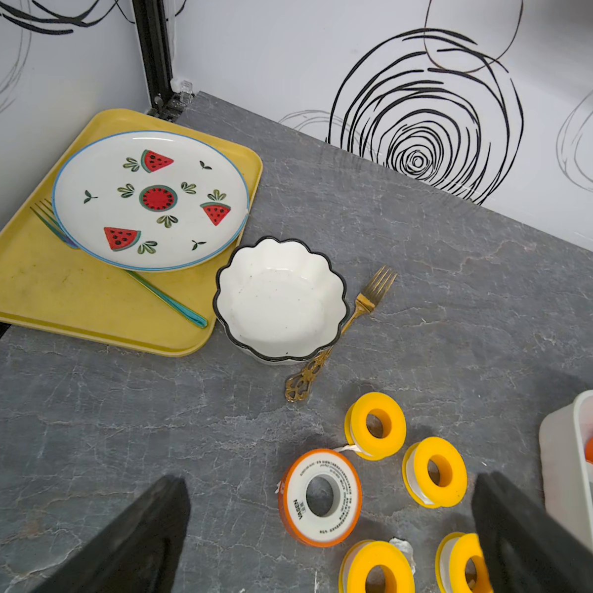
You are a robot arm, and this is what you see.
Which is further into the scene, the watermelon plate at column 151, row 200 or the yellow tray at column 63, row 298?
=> Between the watermelon plate at column 151, row 200 and the yellow tray at column 63, row 298, the object deeper in the scene is the watermelon plate.
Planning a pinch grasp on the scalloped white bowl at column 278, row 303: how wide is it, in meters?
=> The true width of the scalloped white bowl at column 278, row 303 is 0.140 m.
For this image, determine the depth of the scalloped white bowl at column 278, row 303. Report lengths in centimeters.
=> The distance between the lens and the scalloped white bowl at column 278, row 303 is 38.0 cm.
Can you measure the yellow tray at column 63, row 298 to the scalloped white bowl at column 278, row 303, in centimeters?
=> The Euclidean distance from the yellow tray at column 63, row 298 to the scalloped white bowl at column 278, row 303 measures 21.1 cm.
